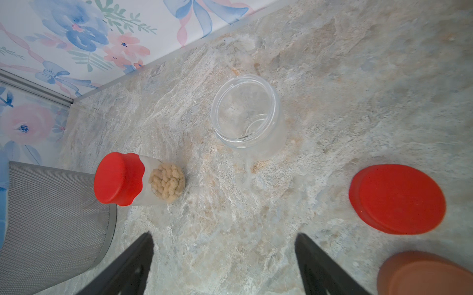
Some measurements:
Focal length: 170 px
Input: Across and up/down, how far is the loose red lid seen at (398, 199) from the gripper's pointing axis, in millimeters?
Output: right by 174, down by 31
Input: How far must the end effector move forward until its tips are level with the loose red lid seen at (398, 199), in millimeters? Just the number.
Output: 67
